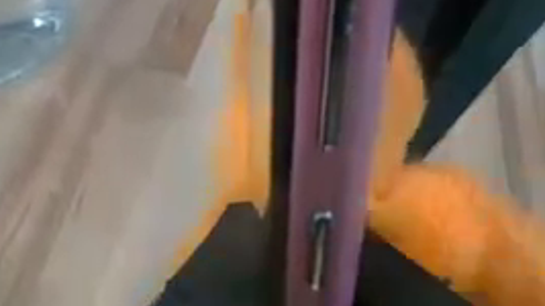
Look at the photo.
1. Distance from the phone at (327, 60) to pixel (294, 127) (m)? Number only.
0.008
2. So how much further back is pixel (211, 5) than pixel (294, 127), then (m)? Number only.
0.330
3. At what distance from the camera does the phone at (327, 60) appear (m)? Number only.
0.066
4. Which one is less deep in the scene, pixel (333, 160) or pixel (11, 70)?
pixel (333, 160)
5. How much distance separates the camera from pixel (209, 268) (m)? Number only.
0.081
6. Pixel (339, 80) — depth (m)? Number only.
0.067
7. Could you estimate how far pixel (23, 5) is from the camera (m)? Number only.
0.323
